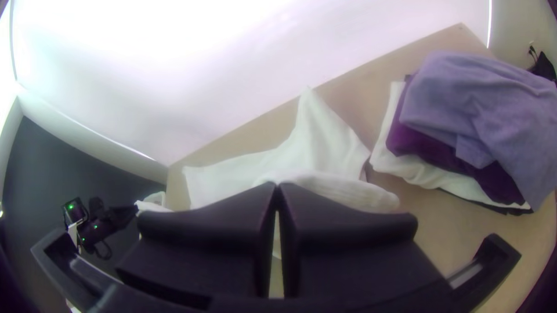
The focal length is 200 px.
Operator: Less than 0.25 m from the camera: is that where the t-shirt at pixel (325, 144) is?
Robot: no
Operator: Does the gap between the lens and the point at (420, 217) exceed 0.1 m?
Robot: yes
Operator: Need depth of the point at (207, 104) from the camera.
Robot: Looks like 0.689 m.
Operator: How far does the point at (282, 153) lie from the point of view of this shot?
Robot: 0.446 m.
Operator: Range to the point at (203, 96)?
Robot: Estimated at 0.654 m.
Operator: Find the depth of the point at (308, 78).
Robot: It's 0.602 m away.
Operator: which is nearer, the point at (139, 162) or the point at (374, 179)
Robot: The point at (374, 179), by the look of it.
